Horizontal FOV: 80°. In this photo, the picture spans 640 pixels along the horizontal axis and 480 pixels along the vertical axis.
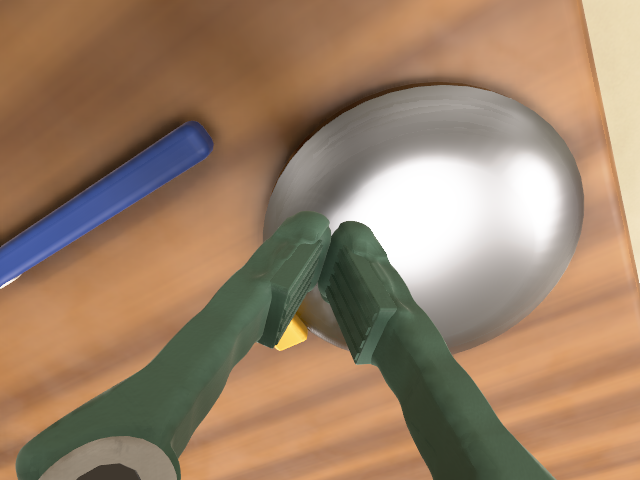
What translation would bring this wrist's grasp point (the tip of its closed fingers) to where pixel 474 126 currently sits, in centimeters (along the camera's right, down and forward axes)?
(6.0, -4.8, 1.5)

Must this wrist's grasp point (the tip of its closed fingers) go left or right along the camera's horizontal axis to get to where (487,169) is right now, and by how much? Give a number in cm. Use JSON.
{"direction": "right", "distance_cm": 6.7}

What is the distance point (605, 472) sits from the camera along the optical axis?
1.006 ft

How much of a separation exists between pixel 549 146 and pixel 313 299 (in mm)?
125

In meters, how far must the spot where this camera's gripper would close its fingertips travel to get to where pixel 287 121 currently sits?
0.065

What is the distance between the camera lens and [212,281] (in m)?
0.211

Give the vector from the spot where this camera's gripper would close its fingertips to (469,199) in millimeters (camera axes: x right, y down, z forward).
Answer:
(62, -21, 27)

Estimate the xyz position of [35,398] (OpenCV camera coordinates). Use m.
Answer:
(-0.198, 0.110, 0.265)

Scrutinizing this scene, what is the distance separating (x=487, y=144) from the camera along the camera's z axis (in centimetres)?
15.3

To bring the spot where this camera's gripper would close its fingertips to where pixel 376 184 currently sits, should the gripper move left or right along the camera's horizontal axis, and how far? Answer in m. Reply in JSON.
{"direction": "right", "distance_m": 0.022}

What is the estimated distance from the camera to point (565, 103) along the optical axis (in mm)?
162

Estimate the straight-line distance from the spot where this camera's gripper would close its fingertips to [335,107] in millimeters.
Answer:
66

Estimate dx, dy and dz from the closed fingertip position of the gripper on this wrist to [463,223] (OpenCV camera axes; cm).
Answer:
(6.2, -1.1, 3.3)

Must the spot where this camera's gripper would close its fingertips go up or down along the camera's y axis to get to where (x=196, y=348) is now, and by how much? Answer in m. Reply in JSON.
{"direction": "down", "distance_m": 0.018}

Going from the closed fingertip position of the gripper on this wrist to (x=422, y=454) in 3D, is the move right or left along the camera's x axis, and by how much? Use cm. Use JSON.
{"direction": "right", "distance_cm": 2.1}

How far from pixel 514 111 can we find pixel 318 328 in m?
0.139

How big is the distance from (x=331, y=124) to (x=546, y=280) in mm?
131

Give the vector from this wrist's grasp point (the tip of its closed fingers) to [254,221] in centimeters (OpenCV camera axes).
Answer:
(-3.4, -1.3, 5.6)

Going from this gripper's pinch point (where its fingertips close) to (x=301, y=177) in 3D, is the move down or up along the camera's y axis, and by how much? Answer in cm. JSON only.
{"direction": "up", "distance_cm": 3.0}

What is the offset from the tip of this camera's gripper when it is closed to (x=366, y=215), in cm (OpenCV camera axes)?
(1.9, -1.4, 3.1)
